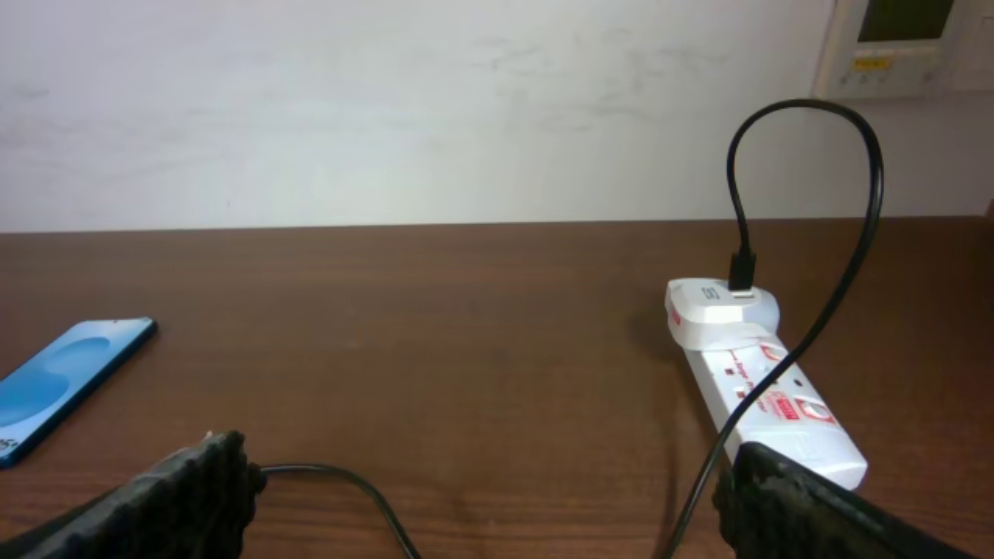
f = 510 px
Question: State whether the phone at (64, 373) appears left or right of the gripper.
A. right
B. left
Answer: B

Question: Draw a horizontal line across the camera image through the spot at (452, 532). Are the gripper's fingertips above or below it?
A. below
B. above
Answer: B

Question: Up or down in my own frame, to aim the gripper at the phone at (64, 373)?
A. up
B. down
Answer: B

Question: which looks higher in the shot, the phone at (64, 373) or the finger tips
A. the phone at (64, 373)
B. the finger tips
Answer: A

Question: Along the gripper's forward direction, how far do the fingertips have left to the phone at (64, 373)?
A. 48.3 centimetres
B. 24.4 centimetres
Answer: B

